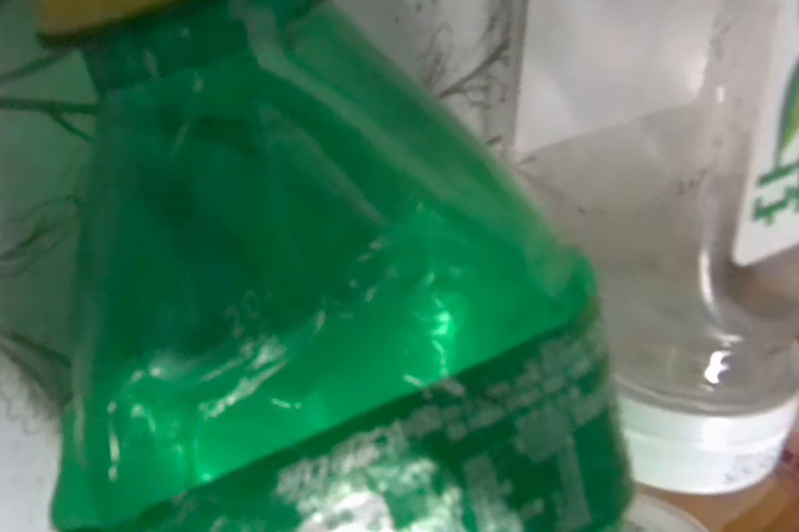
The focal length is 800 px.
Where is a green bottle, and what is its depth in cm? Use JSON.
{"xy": [338, 508], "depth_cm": 8.9}
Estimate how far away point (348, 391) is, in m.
0.085
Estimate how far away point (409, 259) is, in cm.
8.2
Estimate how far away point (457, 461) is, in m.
0.091
